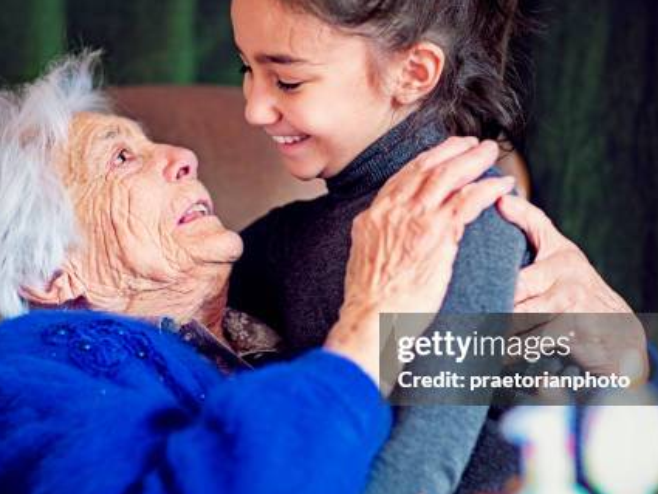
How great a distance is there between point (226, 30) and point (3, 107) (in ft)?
2.18

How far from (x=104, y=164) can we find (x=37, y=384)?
0.35m

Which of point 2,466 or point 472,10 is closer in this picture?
point 2,466

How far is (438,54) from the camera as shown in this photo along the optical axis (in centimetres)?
129

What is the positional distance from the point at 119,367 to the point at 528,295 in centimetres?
42

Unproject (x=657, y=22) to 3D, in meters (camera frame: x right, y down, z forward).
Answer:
(0.50, -0.34, 1.86)

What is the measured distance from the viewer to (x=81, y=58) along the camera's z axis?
63.1 inches

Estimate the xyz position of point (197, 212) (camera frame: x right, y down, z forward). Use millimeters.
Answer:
(-151, -39, 1400)

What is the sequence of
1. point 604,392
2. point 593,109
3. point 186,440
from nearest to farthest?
point 186,440
point 604,392
point 593,109

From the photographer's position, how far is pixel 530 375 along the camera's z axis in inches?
50.0

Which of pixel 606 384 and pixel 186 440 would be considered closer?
pixel 186 440

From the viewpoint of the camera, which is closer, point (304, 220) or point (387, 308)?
point (387, 308)

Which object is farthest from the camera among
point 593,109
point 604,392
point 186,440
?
point 593,109

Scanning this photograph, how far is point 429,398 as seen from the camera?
3.81ft

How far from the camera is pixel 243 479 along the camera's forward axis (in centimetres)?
104

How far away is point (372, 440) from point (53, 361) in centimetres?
33

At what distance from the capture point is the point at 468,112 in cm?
141

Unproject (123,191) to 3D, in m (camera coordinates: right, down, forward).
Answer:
(-0.23, -0.06, 1.38)

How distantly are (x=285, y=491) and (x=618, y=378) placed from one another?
45 cm

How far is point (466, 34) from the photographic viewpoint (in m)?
1.35

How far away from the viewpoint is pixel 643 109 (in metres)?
1.88

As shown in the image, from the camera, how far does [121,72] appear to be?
2.05 m

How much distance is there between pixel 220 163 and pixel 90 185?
389 mm
